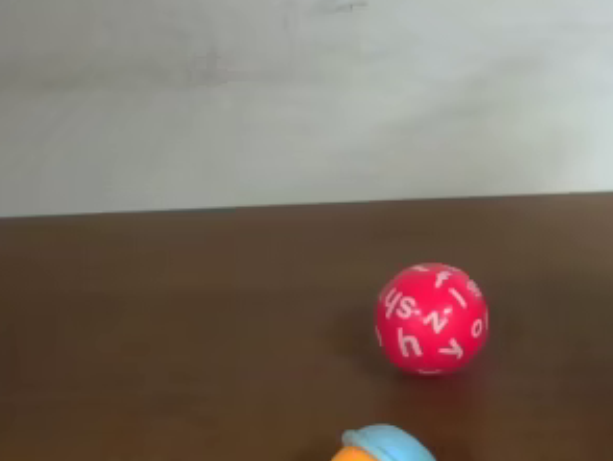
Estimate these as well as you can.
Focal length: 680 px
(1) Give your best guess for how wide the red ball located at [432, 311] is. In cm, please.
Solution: 6 cm
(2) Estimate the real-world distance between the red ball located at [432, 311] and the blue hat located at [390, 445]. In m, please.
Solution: 0.10 m
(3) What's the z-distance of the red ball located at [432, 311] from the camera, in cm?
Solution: 37 cm
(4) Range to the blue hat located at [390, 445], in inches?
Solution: 11 in
